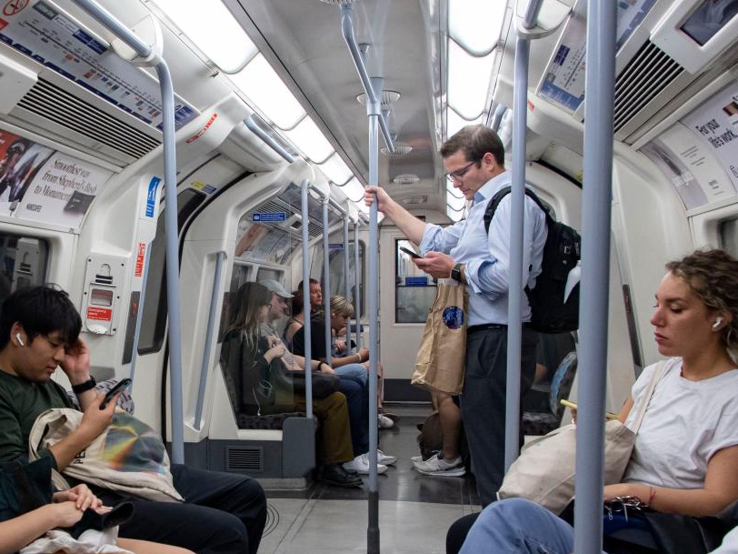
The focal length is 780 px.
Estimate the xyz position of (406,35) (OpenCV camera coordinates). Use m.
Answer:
(0.18, -1.20, 4.03)

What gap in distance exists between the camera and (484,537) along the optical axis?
1794 millimetres

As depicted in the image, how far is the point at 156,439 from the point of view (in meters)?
2.67

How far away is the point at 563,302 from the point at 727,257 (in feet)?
2.66

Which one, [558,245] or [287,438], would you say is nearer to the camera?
[558,245]

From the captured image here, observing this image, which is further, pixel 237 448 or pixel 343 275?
pixel 343 275

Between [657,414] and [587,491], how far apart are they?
1.17 meters

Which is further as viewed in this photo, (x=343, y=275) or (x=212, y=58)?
(x=343, y=275)

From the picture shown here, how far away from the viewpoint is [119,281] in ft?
13.7

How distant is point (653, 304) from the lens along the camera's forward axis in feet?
14.7

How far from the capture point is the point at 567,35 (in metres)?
3.56

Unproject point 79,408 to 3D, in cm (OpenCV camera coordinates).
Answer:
(-105, 48, 276)

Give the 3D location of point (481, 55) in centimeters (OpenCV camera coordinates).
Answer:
(59, -118, 430)

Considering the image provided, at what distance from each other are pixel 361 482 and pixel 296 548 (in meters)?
1.60

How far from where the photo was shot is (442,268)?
126 inches

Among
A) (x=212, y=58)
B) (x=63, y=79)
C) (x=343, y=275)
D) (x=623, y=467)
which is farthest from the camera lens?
(x=343, y=275)

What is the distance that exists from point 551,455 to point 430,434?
14.4 ft

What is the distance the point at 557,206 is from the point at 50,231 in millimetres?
3774

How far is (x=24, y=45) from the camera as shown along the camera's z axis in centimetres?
277

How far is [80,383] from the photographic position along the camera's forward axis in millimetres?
2783

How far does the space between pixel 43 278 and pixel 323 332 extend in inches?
150

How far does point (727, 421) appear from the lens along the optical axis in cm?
213

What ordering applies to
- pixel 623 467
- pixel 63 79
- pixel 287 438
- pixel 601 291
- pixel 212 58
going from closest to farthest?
pixel 601 291
pixel 623 467
pixel 63 79
pixel 212 58
pixel 287 438
